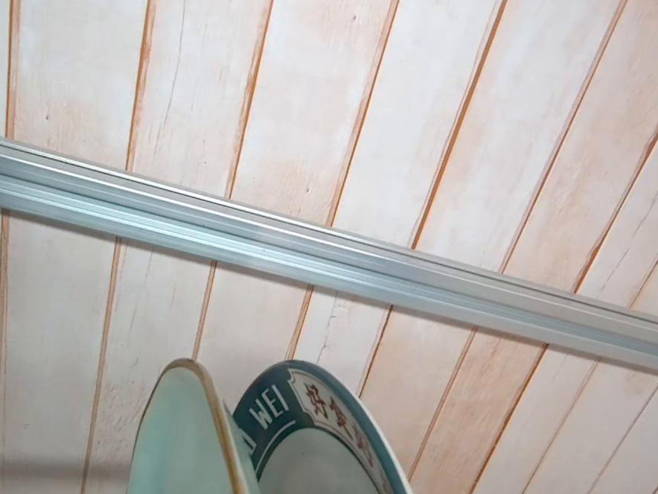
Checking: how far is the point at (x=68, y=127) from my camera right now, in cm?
The distance from the camera to the point at (x=68, y=127) is 32.1 cm.
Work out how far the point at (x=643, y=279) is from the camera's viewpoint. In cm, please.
Relative to the camera, the point at (x=643, y=279) sits at a depth of 41.3 cm.
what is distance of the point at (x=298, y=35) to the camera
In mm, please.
In camera coordinates, the point at (x=298, y=35) has a depth of 324 mm.
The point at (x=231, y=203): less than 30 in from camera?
Yes
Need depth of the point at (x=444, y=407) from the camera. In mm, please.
Measured from the camera, the point at (x=444, y=407) is 433 mm away.
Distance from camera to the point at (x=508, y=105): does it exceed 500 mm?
No
